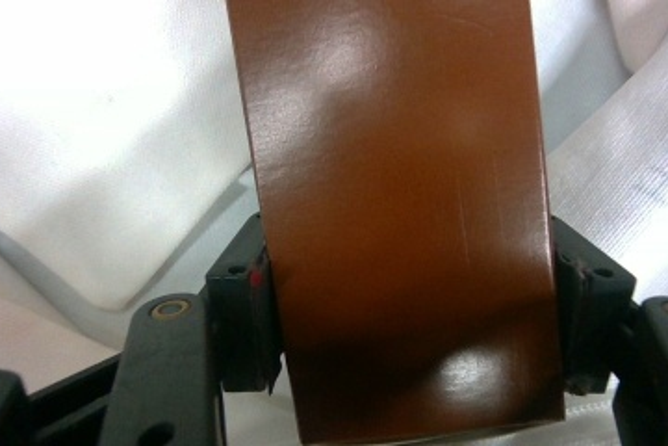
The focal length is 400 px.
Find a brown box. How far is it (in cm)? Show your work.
Location: (398, 203)
Opposite edges: (263, 225), (546, 197)
Span in pixels = sqrt((546 - 263)^2 + (225 - 197)^2) = 284 px
Actual span ≈ 5.3 cm
Distance from the camera = focal length * actual span / span in pixels = 400 * 5.3 / 284 = 7.5 cm
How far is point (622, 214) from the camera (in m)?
0.10
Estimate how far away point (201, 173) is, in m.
0.14
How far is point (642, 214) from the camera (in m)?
0.10
